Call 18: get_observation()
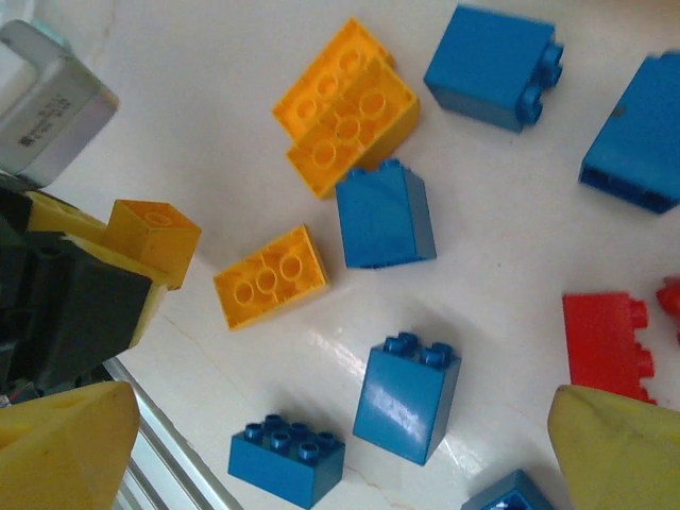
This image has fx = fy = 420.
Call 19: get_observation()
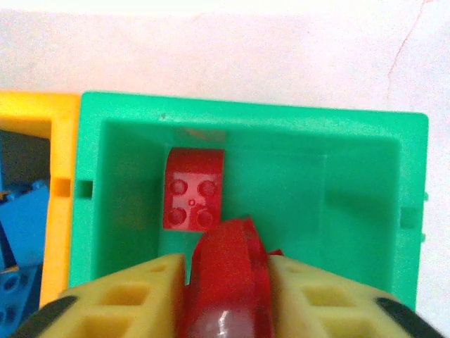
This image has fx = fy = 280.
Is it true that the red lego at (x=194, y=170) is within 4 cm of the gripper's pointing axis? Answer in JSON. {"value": true}
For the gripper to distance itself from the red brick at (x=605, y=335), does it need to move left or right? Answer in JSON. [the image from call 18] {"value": "left"}
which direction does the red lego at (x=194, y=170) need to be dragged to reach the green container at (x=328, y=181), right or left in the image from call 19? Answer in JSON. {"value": "right"}
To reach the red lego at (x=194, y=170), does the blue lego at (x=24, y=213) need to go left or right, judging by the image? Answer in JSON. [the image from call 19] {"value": "right"}
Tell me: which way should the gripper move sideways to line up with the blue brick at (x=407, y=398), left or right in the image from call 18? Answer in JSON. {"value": "right"}
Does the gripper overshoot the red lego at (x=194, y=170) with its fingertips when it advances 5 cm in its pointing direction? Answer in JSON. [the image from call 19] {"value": false}
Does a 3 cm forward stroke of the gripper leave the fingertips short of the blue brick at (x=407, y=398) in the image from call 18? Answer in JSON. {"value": true}
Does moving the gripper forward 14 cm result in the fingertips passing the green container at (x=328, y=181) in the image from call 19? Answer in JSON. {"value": true}
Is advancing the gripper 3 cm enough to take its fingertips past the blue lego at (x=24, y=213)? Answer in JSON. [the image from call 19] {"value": false}
